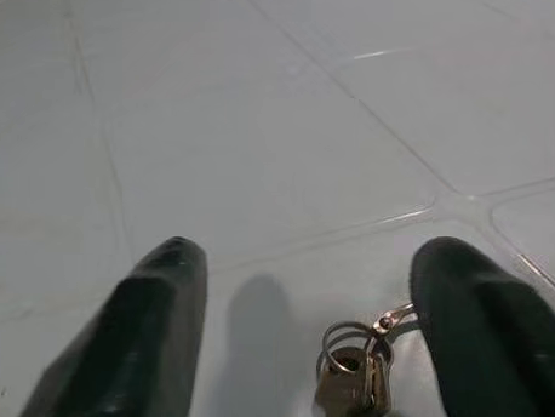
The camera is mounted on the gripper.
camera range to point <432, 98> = 212 millimeters
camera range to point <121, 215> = 177 millimeters
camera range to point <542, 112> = 198 millimeters
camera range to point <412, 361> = 123 millimeters
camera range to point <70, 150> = 210 millimeters
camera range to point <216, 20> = 294 millimeters
